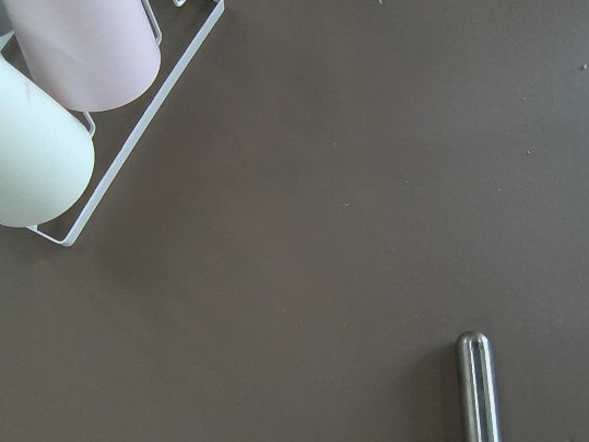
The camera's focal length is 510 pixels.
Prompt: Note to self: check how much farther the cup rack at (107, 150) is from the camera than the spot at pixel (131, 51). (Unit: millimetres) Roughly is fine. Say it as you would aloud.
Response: one hundred millimetres

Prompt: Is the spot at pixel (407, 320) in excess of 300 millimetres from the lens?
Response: yes

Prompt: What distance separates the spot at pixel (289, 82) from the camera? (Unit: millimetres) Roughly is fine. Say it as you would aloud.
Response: four hundred eight millimetres

